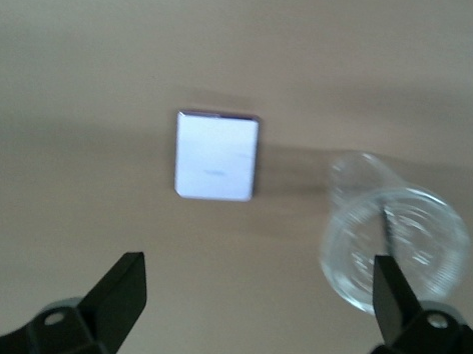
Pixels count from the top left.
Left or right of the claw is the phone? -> Left.
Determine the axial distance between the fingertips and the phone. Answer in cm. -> About 22.7 cm.
